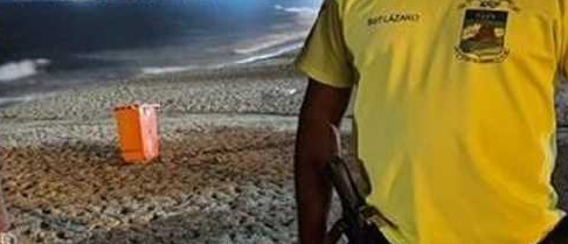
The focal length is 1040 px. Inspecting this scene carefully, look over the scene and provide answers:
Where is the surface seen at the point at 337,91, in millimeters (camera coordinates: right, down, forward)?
(130, -75, 2594)

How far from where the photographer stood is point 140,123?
12358 mm

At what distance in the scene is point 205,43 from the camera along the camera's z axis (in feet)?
193

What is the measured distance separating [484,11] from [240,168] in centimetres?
957

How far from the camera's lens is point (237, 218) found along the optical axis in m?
9.14

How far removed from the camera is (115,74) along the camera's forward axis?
3988 cm

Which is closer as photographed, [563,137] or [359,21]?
[359,21]

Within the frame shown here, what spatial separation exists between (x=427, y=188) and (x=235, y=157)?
1035 centimetres

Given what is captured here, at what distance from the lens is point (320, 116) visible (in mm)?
2625

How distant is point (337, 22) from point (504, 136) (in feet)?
1.62

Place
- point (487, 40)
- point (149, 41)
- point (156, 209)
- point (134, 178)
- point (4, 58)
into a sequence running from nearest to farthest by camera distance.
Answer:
point (487, 40) < point (156, 209) < point (134, 178) < point (4, 58) < point (149, 41)

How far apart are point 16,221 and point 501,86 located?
7.77m

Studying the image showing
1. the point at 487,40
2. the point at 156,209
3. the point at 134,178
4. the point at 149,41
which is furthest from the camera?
the point at 149,41

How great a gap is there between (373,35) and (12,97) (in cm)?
3004

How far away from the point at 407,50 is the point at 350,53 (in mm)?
226

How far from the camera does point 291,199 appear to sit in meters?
10.0

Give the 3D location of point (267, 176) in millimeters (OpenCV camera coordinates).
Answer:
(-185, 588, 11182)

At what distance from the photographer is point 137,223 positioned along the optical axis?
29.9 feet

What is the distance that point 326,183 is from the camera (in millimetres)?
2615

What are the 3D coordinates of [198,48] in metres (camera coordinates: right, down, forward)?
(-4.48, -3.85, 54.11)

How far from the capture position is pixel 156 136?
12.7m

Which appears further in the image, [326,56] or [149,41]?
[149,41]

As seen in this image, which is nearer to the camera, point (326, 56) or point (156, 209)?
point (326, 56)
